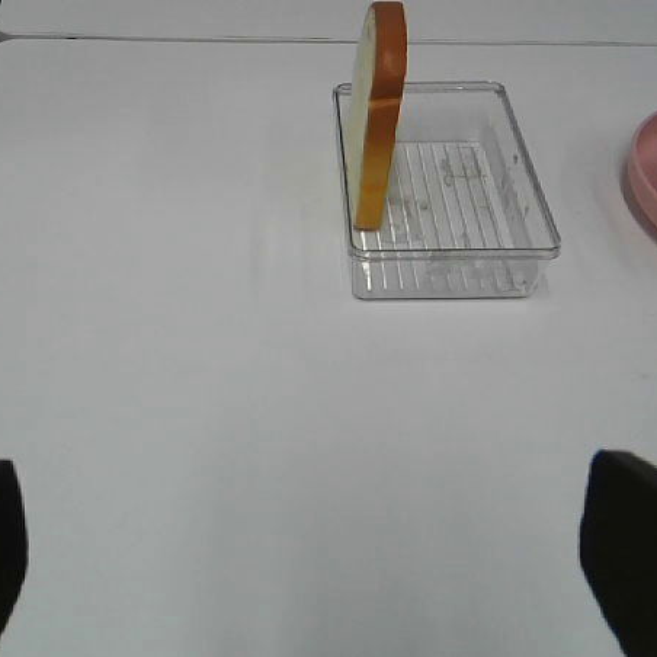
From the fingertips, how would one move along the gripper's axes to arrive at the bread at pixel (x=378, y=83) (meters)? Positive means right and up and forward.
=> [+0.052, +0.050, +0.365]
